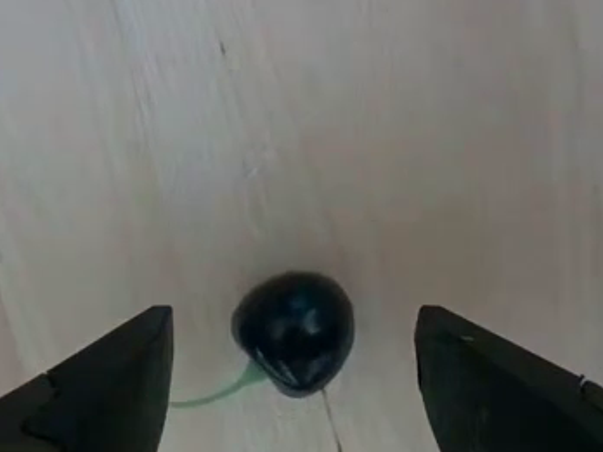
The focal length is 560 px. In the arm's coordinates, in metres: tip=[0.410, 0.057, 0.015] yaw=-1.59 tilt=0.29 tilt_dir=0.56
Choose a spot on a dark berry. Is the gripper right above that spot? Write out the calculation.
Dark berry: pixel (293, 333)
Where the gripper would land: (299, 332)
Offset right in the picture ≈ -0.001 m
Offset up in the picture ≈ 0.000 m
Picture right, in the arm's axes = (cos(yaw), sin(yaw)) = (cos(-1.59), sin(-1.59)) = (-0.019, -1.000)
Picture up, in the arm's axes = (-sin(yaw), cos(yaw)) = (1.000, -0.019)
Move = offset right × picture right + offset up × picture up = -0.001 × (-0.019, -1.000) + 0.000 × (1.000, -0.019) = (0.000, 0.001) m
New position = tip + move = (0.410, 0.057) + (0.000, 0.001) = (0.410, 0.058) m
Distance to move = √(0.000² + 0.001²) = 0.001 m
Lined up (within 0.02 m)? 0.001 < 0.02, so yes
